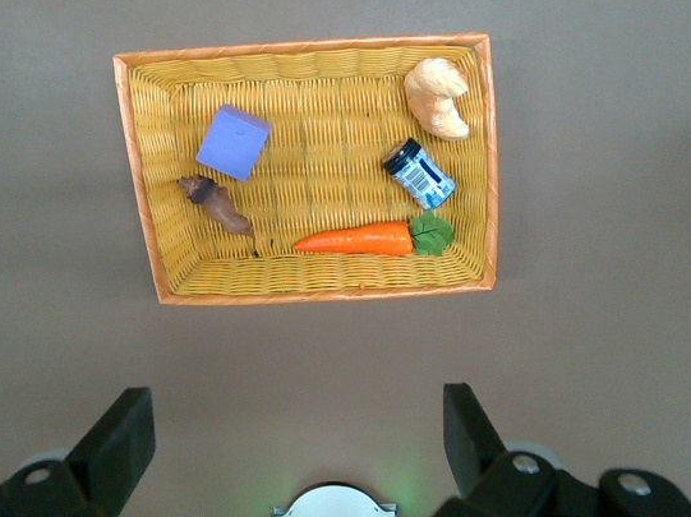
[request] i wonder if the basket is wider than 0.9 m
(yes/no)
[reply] no
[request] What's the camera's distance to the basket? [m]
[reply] 0.571 m
